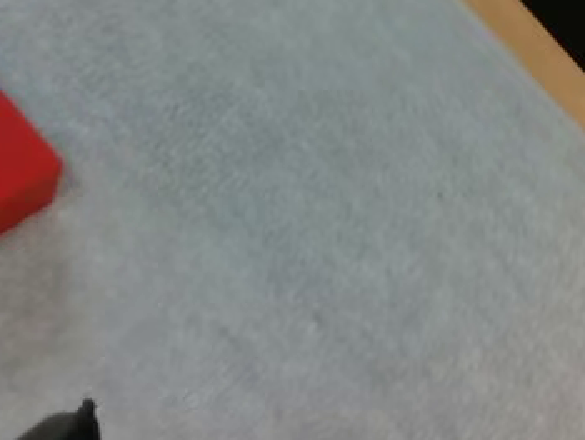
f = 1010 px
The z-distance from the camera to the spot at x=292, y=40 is nineteen inches.
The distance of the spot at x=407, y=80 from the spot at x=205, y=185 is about five inches.
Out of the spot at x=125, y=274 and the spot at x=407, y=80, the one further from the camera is the spot at x=407, y=80.
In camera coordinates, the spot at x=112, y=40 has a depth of eighteen inches.
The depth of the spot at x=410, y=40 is twenty inches.
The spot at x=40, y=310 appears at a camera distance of sixteen inches.
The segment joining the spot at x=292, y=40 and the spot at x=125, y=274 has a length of six inches.
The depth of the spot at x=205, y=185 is eighteen inches.
